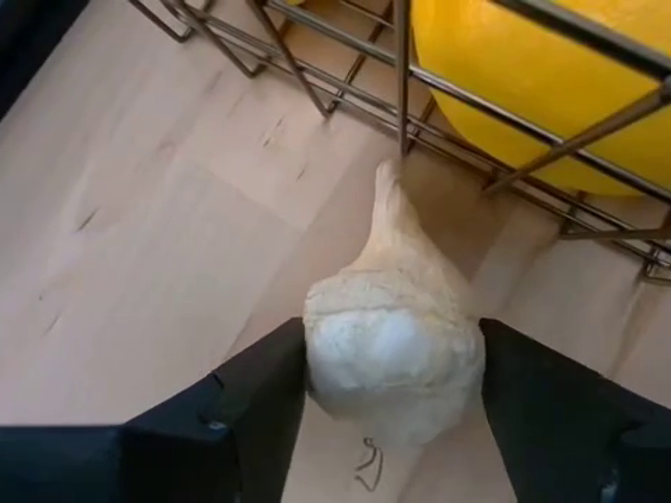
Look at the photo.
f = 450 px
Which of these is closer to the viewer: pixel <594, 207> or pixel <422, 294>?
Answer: pixel <422, 294>
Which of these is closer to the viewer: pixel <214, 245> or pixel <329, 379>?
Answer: pixel <329, 379>
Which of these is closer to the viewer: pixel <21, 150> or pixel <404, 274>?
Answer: pixel <404, 274>
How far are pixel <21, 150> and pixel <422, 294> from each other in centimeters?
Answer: 12.7
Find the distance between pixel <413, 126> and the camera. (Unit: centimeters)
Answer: 13.0
